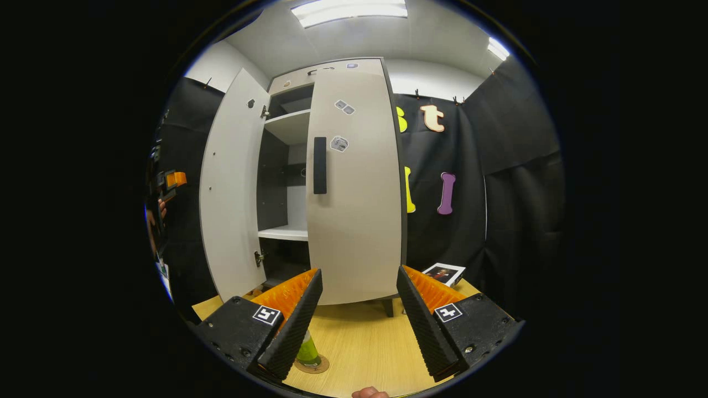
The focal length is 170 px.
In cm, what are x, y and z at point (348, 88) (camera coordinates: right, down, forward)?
(-1.8, -39.9, 33.6)

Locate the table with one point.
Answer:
(359, 342)

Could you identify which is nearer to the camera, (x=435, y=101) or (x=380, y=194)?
(x=380, y=194)

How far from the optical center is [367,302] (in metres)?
0.52

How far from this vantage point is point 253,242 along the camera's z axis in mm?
502

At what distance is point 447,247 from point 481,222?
31.3 cm

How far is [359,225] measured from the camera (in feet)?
1.19

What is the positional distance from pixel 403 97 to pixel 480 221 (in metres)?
1.10

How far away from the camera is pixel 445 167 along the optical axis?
0.88 m

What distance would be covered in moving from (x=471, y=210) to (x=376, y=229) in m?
0.87

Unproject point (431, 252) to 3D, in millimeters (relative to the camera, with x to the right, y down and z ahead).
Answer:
(478, 287, 936)

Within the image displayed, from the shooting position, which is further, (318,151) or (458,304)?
(318,151)

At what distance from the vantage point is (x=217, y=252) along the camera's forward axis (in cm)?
31.6

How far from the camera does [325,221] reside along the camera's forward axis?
1.176 feet

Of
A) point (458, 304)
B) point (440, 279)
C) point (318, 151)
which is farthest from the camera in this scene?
point (440, 279)

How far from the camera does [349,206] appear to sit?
1.189ft

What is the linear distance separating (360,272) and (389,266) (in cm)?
6.9

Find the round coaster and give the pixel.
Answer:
[315,365]

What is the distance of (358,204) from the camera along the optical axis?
1.190 feet
